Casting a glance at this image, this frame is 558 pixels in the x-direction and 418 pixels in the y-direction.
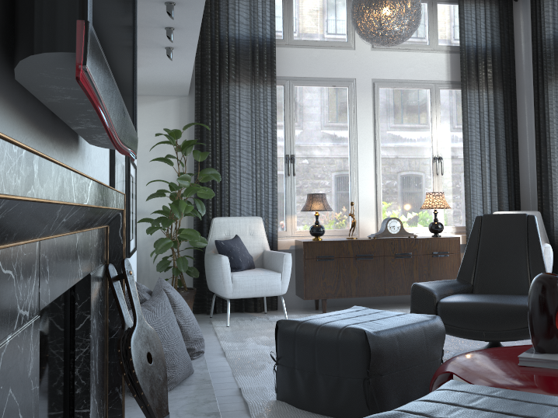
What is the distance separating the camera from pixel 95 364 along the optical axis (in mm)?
1721

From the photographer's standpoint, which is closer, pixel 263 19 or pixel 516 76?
pixel 263 19

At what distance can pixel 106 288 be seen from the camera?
2.02 metres

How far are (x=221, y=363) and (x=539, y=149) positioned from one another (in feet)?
12.6

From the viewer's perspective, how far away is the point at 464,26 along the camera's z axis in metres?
6.36

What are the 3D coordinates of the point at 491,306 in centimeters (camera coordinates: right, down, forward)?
(111, 51, 357)

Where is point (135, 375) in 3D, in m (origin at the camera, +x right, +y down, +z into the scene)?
(-0.38, 0.44, 1.88)

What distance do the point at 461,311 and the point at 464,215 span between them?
3.02 m

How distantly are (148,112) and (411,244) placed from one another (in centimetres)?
255

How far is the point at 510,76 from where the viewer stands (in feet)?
21.3

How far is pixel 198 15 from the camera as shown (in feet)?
11.7

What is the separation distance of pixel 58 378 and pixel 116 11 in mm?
749

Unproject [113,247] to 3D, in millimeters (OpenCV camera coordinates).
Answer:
(-479, 110, 2055)

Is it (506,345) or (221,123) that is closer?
(506,345)

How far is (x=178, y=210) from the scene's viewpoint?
5317mm

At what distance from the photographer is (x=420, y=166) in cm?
644

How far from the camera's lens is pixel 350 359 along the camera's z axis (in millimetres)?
2829

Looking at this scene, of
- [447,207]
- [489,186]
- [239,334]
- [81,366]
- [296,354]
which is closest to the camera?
[81,366]

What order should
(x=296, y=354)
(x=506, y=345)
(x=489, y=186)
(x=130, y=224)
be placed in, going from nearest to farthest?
(x=296, y=354) < (x=130, y=224) < (x=506, y=345) < (x=489, y=186)

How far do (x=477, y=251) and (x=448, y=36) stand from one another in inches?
120

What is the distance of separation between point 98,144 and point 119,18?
1.62ft

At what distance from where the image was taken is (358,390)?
9.19ft

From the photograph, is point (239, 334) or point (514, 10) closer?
point (239, 334)
